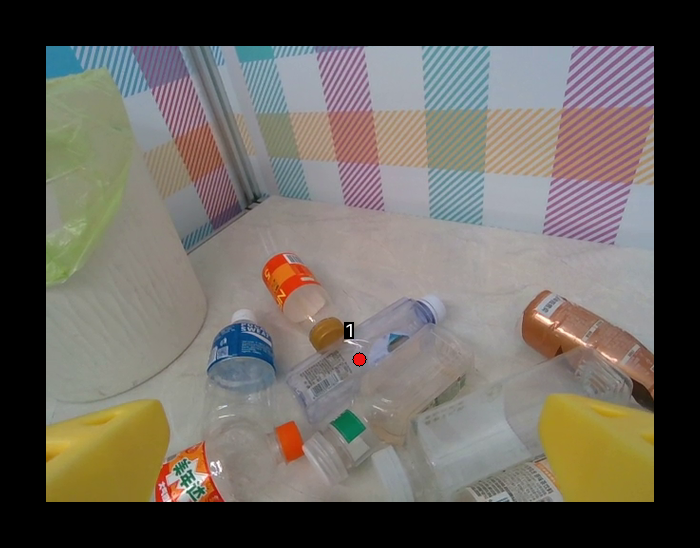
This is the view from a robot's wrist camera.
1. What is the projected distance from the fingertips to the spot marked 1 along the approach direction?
21.2 cm
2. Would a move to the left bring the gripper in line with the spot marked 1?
no
